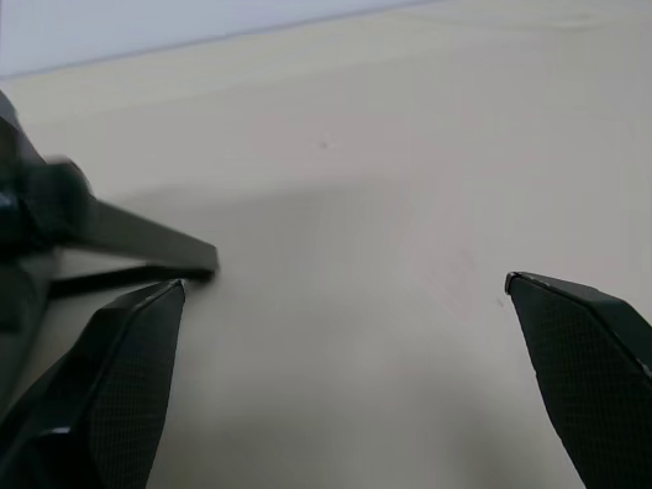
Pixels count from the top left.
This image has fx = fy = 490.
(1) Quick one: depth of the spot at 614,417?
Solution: 7.1 centimeters or so.
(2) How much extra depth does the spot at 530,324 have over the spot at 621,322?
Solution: It's 2.3 centimeters deeper.
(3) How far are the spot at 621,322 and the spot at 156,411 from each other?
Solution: It comes to 7.6 centimeters.
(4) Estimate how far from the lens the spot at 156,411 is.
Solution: Around 8.2 centimeters.
